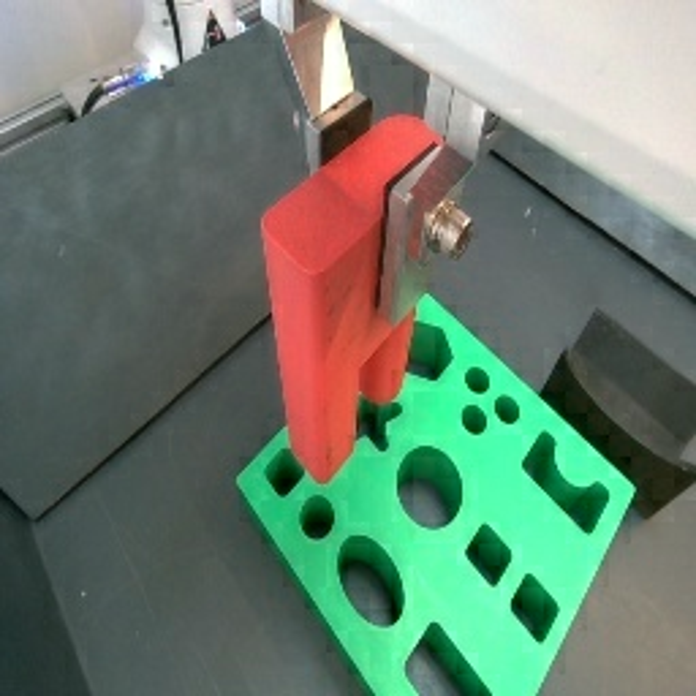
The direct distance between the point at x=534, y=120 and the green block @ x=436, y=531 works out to 29.2 centimetres.
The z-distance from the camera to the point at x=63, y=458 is 38.4 centimetres.
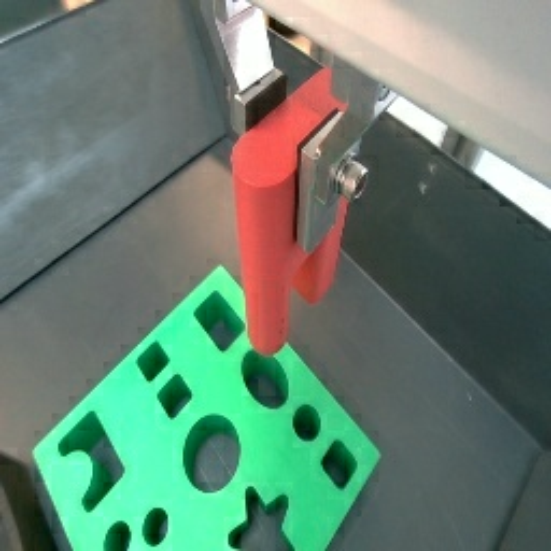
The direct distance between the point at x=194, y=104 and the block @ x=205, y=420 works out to 38.8 centimetres.
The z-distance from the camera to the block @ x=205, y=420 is 33.4 centimetres.
